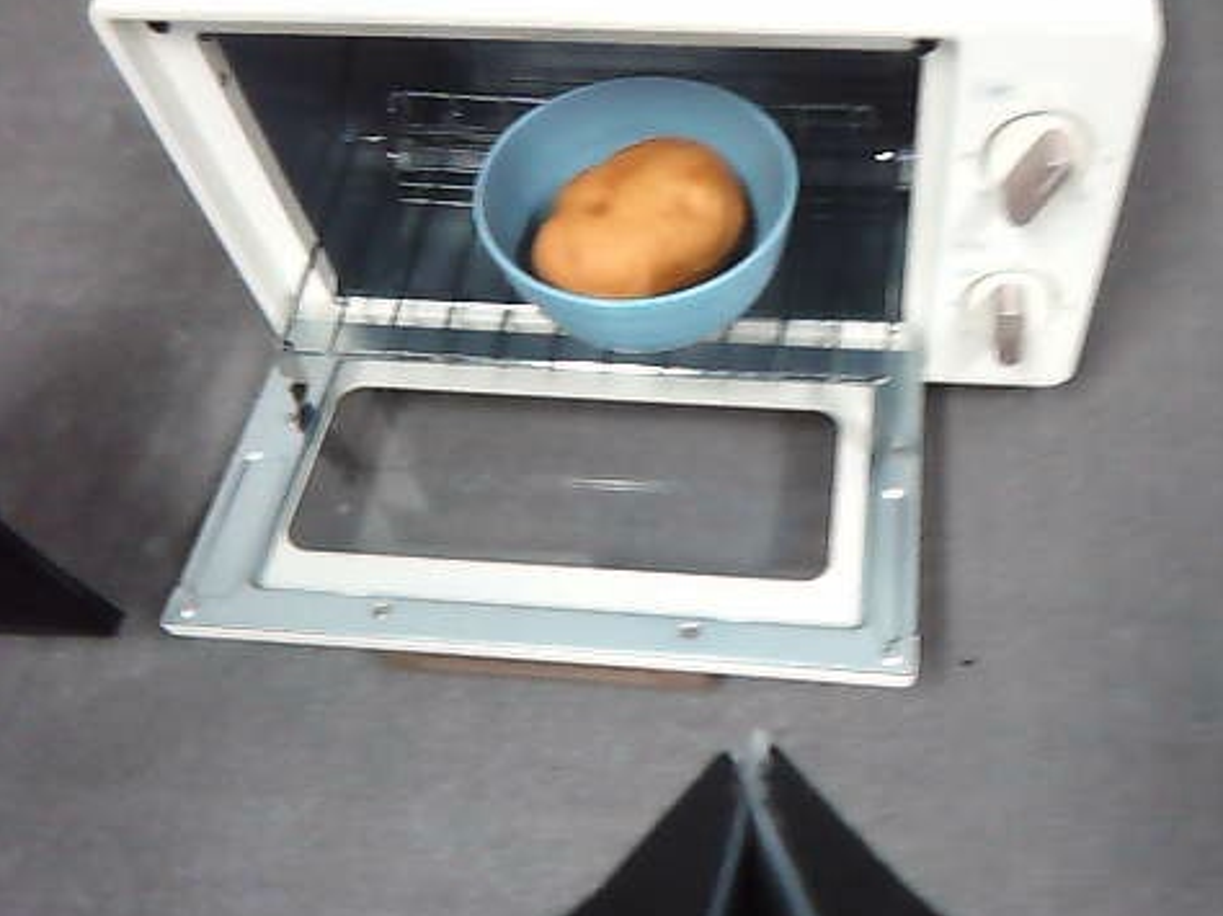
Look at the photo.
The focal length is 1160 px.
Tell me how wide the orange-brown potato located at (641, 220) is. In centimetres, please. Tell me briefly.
I'd say 5.6 centimetres.

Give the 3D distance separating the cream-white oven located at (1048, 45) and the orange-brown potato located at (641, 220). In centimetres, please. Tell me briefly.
I'd say 15.0 centimetres.

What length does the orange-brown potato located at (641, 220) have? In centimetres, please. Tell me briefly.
About 8.6 centimetres.

